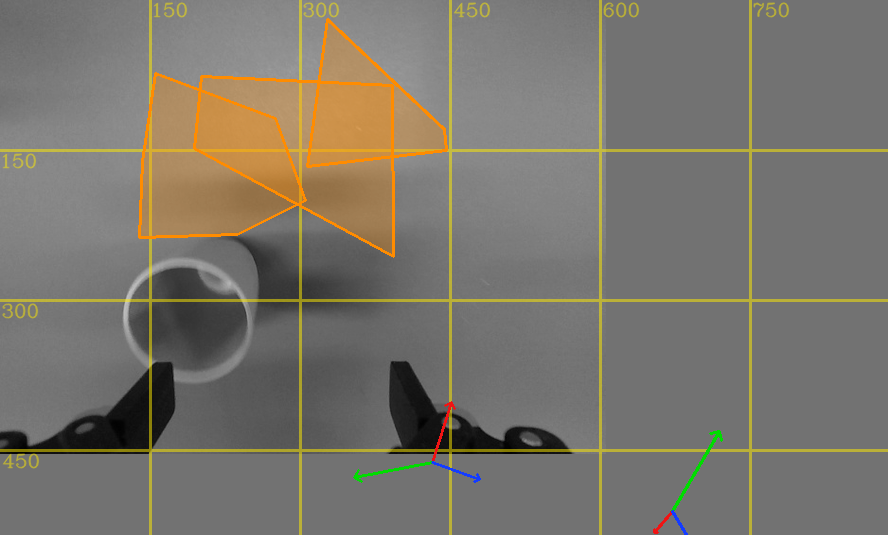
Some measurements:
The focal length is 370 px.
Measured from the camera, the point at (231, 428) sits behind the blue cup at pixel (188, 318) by 78 mm.
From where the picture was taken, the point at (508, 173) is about 301 mm away.
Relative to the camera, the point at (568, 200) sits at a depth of 307 mm.
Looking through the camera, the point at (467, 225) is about 313 mm away.
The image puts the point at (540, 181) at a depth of 303 mm.
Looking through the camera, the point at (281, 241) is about 318 mm away.
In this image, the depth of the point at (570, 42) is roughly 276 mm.
